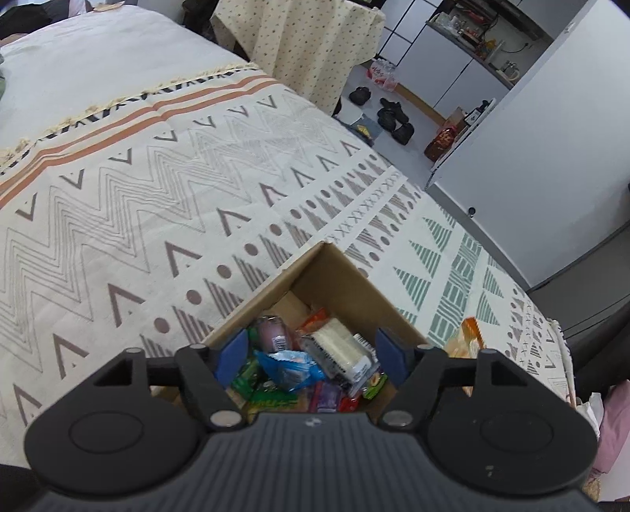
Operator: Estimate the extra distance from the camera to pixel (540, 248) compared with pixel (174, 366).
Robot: Approximately 117 centimeters
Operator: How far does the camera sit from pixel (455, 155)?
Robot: Approximately 132 centimeters
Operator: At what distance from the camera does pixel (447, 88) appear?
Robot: Approximately 196 centimeters
